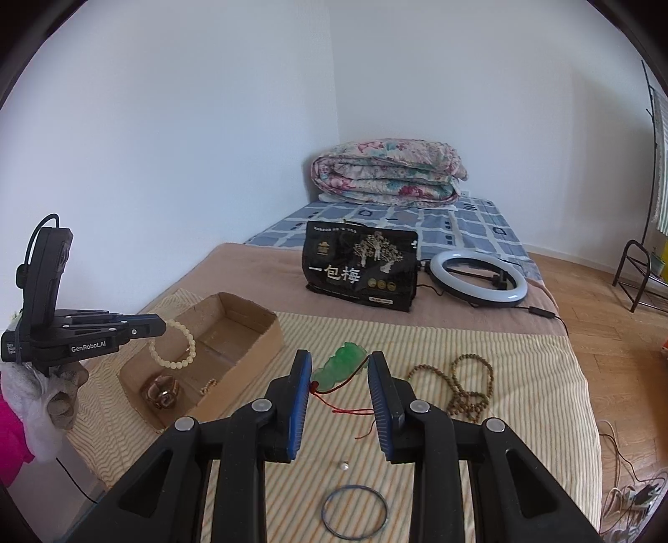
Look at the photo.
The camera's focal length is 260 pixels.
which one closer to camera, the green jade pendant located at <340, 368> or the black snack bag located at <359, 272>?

The green jade pendant

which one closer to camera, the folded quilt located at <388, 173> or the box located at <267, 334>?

The box

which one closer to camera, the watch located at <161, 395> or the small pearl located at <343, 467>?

The small pearl

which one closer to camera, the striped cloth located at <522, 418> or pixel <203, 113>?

The striped cloth located at <522, 418>

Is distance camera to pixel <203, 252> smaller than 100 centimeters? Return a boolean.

True

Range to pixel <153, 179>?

502 millimeters

